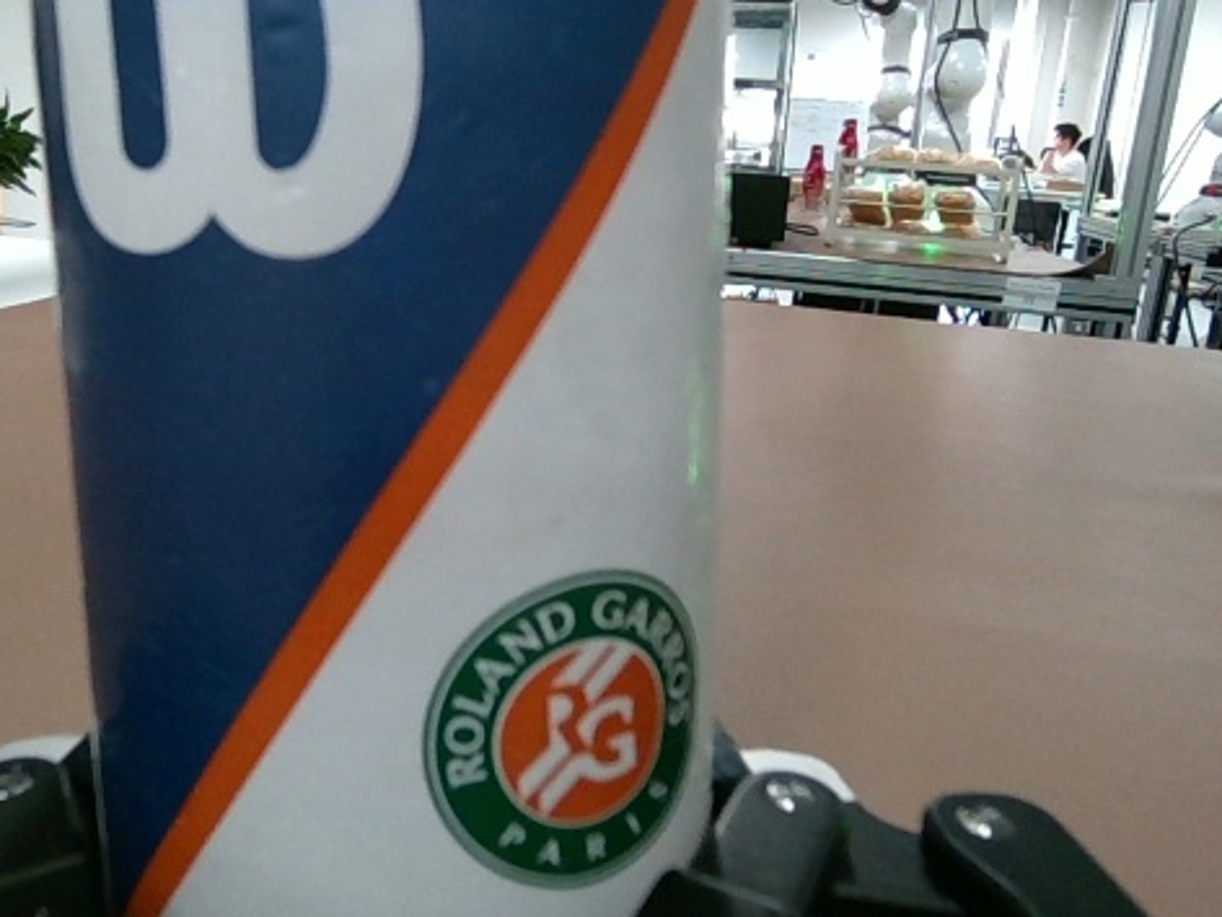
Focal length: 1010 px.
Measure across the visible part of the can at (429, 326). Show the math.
Physical span: about 5.4 cm
Edges: (63, 326), (715, 326)
Apparent span = 715 - 63 = 652 px
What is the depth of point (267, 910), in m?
0.081
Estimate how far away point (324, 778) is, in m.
0.078
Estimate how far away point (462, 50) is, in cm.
6.9
